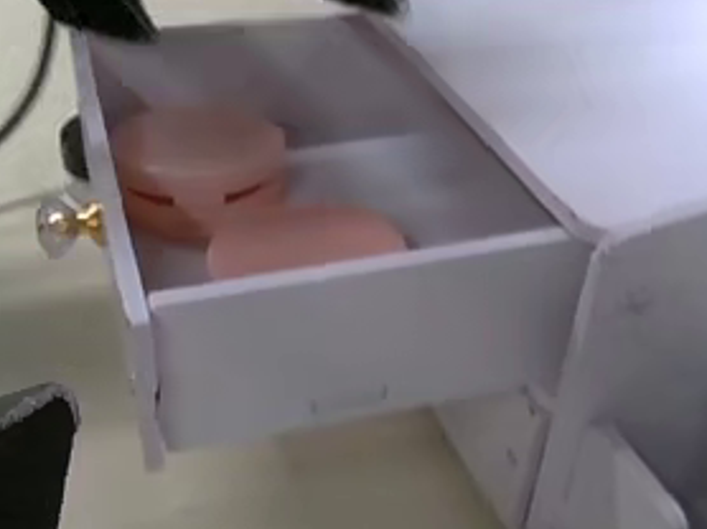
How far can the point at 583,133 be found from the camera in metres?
0.260

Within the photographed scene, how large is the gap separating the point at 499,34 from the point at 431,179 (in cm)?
5.0

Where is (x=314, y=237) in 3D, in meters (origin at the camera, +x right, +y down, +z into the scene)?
(-0.011, -0.007, 0.283)

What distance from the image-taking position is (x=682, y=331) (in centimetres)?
25.2

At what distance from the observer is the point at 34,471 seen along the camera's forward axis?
8.4cm

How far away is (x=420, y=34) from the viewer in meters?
0.309

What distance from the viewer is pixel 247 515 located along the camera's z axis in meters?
0.303

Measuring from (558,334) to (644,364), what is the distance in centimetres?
2.3

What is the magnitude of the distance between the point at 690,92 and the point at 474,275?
95 millimetres

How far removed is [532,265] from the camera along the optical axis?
9.38 inches

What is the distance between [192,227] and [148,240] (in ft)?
0.044

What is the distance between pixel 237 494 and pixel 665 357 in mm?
137

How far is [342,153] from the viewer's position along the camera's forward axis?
34.1 centimetres

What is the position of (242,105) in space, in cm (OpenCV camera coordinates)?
(-3.7, -5.3, 33.6)

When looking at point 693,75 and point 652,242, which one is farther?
point 693,75

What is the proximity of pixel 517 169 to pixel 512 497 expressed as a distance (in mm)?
100

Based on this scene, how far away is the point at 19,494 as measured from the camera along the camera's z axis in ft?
0.264

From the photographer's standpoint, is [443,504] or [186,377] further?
[443,504]

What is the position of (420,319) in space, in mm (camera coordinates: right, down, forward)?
(16, 13, 237)

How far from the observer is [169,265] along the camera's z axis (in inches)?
11.11
